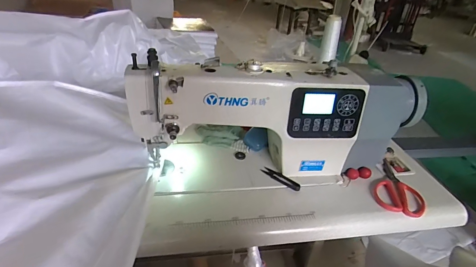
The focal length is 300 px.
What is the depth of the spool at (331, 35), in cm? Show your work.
Edge pixels: (335, 14), (326, 61)
Actual size ≈ 15.7 cm
Size in pixels = √((335 - 326)² + (61 - 14)²) = 48 px
Depth = focal length · actual size / size in pixels = 300 · 15.7 / 48 = 98.1 cm
